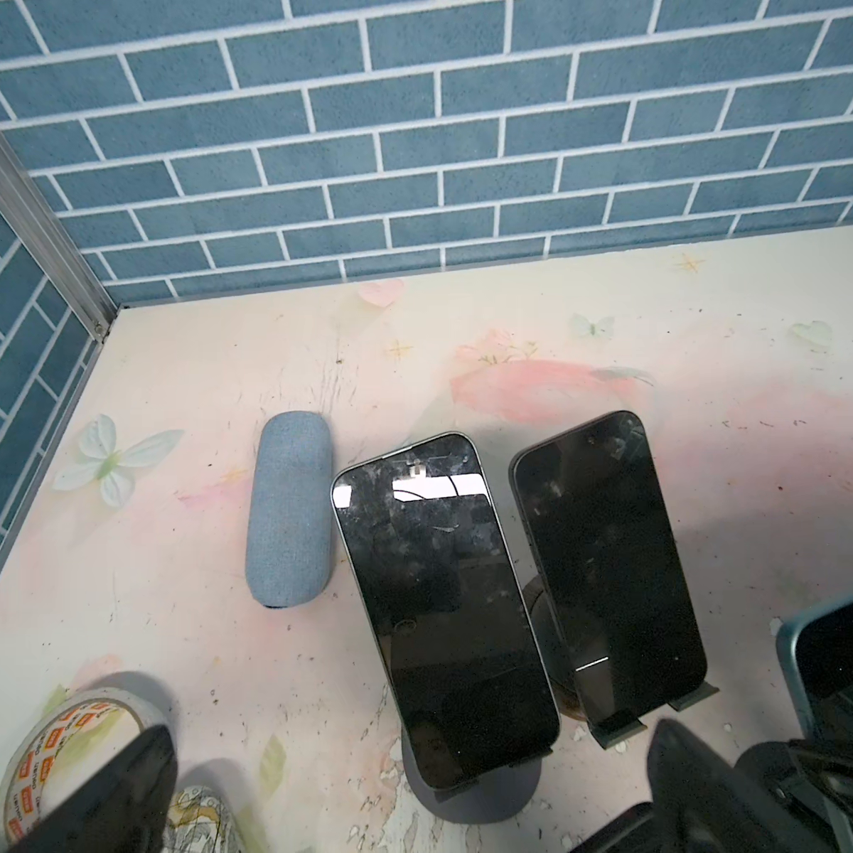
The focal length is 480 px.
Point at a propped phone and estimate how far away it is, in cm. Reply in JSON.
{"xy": [414, 502], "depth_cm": 22.0}
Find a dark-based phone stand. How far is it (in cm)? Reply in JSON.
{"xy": [465, 809], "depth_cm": 27.0}
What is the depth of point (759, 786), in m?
0.261
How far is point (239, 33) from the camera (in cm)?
41.6
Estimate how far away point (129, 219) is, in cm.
53.7
